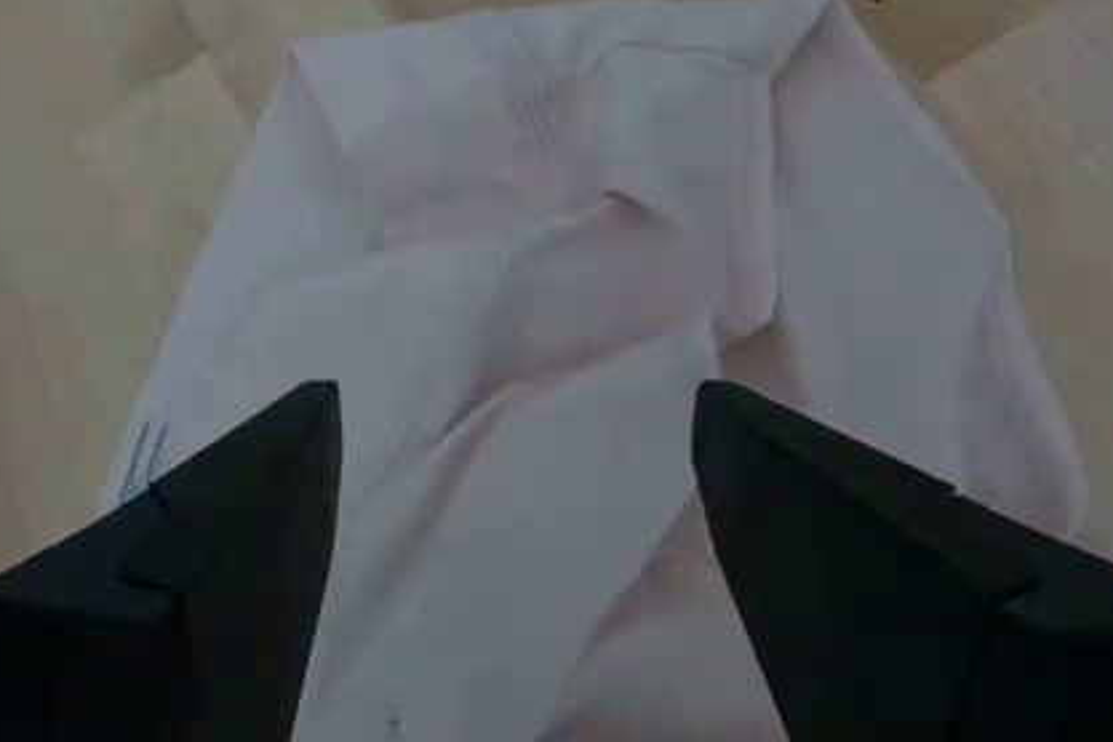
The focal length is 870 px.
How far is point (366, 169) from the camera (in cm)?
20.2
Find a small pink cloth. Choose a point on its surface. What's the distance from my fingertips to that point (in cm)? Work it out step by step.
Where the fingertips would meet: pixel (519, 412), depth ≈ 10.9 cm
Small pink cloth: pixel (596, 204), depth ≈ 18.6 cm
Forward = object depth − fingertip depth = 18.6 − 10.9 = 7.7 cm
Right of the fingertips ≈ 2.4 cm
Down from the fingertips ≈ -3.2 cm
Distance = √(forward² + right² + down²) = √(7.7² + 2.4² + (-3.2)²) = 8.7 cm
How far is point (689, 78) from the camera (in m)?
0.194
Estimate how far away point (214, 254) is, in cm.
20.2
